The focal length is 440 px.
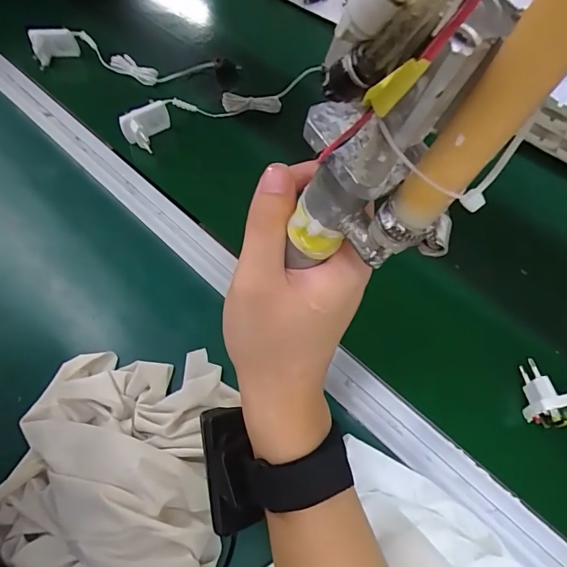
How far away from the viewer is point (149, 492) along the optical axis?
325 millimetres

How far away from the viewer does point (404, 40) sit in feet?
0.310

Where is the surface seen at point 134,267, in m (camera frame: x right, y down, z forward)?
(-0.172, -0.018, 0.506)

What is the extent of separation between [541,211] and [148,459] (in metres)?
0.526

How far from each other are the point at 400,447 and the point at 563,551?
138mm

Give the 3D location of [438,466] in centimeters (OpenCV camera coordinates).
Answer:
(13.3, 15.7, 37.6)

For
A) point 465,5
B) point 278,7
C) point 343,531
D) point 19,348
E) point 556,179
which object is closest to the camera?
point 465,5

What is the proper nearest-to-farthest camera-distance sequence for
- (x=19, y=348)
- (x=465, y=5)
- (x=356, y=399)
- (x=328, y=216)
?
(x=465, y=5) → (x=328, y=216) → (x=356, y=399) → (x=19, y=348)

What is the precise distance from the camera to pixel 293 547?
221mm

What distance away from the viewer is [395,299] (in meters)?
0.547

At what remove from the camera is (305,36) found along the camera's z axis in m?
0.782

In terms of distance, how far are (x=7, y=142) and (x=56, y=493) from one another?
48.2cm

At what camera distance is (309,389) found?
0.218m

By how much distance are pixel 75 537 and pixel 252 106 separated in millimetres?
511

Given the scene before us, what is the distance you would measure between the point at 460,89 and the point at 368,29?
0.118 ft

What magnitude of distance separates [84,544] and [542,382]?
0.381 m

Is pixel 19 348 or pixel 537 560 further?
pixel 19 348

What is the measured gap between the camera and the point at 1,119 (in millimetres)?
611

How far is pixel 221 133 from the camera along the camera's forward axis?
1.955ft

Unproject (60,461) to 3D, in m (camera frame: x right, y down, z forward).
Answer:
(-0.174, 0.139, 0.341)

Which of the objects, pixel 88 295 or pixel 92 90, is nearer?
pixel 88 295

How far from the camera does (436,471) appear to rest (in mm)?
375

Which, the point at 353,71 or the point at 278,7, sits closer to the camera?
the point at 353,71
